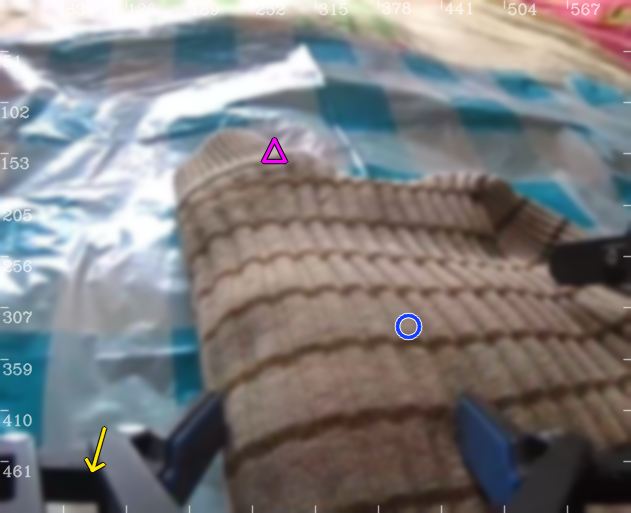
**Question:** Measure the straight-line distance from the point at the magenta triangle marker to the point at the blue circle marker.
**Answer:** 13.3 centimetres

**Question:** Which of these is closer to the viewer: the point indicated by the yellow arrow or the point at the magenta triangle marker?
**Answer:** the point indicated by the yellow arrow

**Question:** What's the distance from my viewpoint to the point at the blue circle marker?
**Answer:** 17.5 centimetres

